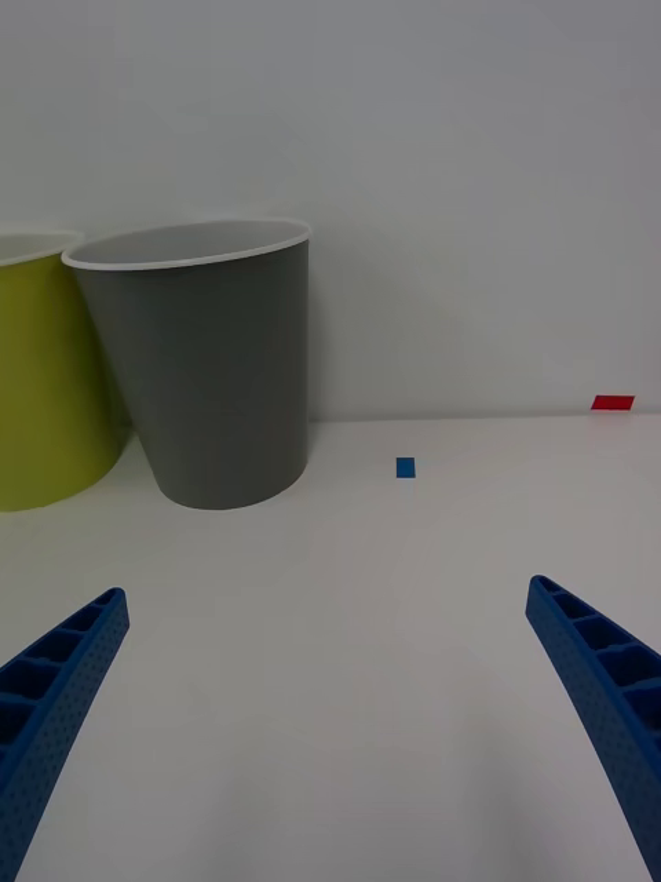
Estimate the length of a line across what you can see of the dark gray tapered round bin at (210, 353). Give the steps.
Physical span ≈ 27.6 cm
Edge pixels: (185, 224), (194, 505)
Apparent span = sqrt((194 - 185)^2 + (505 - 224)^2) = 281 px
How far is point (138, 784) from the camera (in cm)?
29.2
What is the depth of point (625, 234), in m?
0.520
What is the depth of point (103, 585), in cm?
42.7
